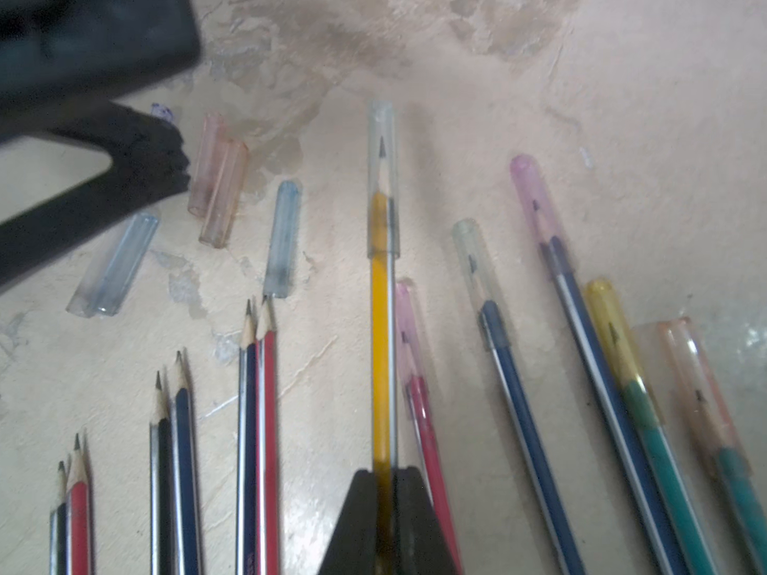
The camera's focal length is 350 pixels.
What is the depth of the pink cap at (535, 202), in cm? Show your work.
Physical span ≈ 3.6 cm
Edges: (519, 154), (549, 240)
Apparent span = √((549 - 519)² + (240 - 154)²) = 91 px
Depth = focal length · physical span / apparent span = 350 · 3.6 / 91 = 13.8 cm
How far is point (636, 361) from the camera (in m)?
0.119
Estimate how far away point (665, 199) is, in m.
0.134
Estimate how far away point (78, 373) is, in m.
0.161
